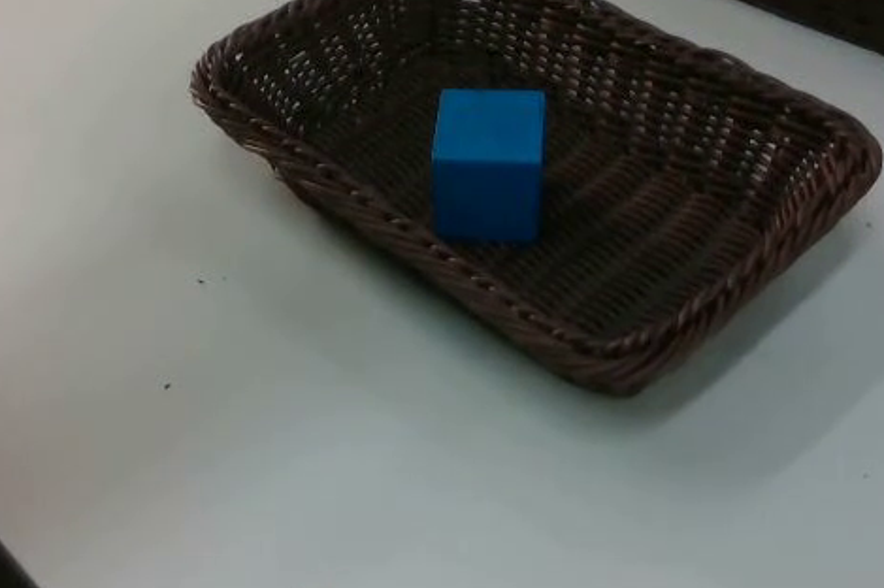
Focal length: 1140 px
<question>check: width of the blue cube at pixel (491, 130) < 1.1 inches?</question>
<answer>nope</answer>
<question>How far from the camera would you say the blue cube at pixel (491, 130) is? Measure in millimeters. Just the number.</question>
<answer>522</answer>
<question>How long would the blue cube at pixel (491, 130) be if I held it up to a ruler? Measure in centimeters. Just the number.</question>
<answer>6.9</answer>
